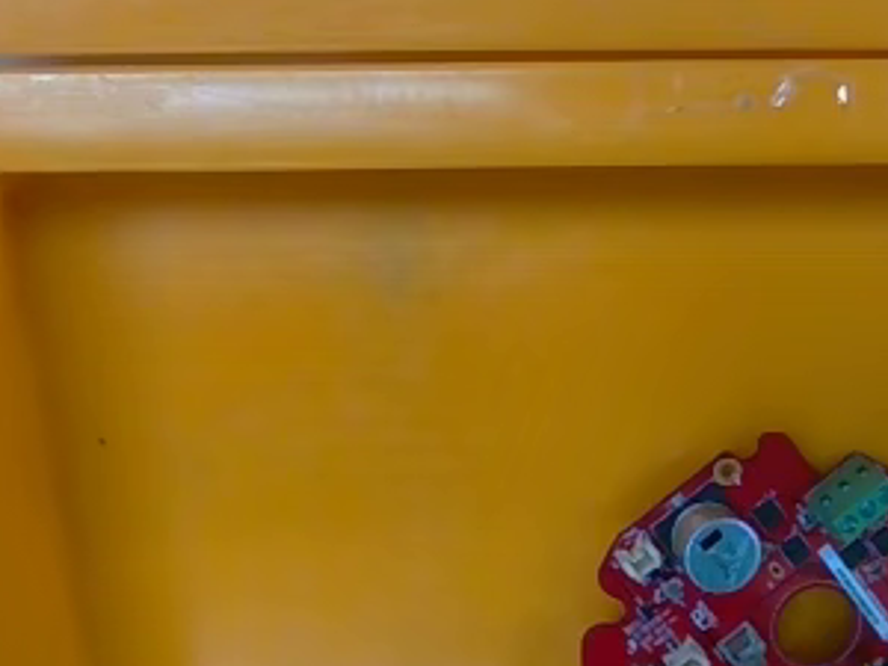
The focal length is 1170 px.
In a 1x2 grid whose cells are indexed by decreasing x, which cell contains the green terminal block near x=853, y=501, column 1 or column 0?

column 0

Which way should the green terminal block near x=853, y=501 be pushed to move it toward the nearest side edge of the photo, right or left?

right

